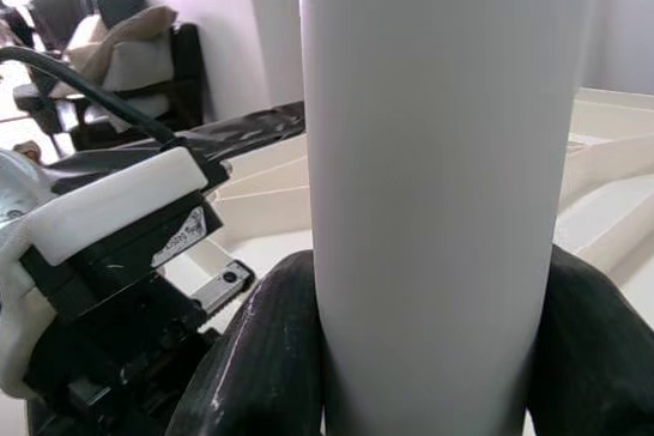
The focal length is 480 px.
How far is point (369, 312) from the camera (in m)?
0.063
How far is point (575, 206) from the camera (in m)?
0.314
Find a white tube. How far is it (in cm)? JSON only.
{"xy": [442, 47], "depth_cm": 5.4}
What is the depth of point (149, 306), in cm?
16.6
